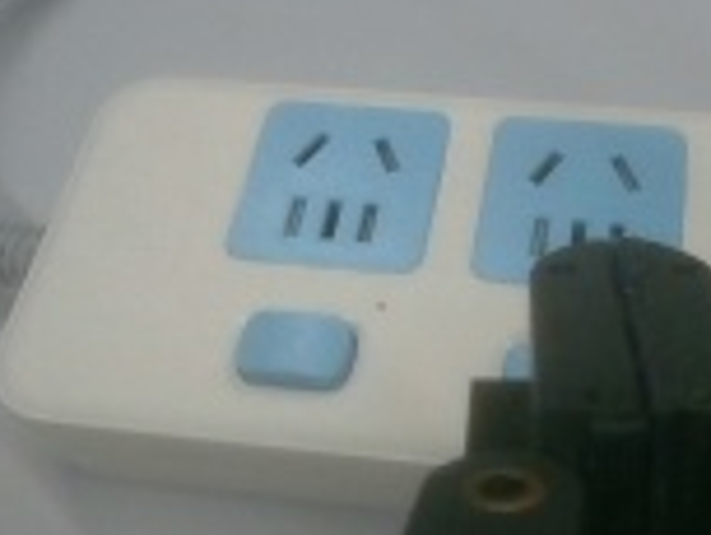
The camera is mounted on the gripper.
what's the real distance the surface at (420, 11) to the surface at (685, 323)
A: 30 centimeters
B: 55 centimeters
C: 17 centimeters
C: 17 centimeters
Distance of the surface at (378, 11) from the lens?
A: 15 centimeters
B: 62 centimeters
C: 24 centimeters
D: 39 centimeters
C: 24 centimeters
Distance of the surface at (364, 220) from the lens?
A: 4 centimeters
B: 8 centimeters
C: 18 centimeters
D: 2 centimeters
C: 18 centimeters
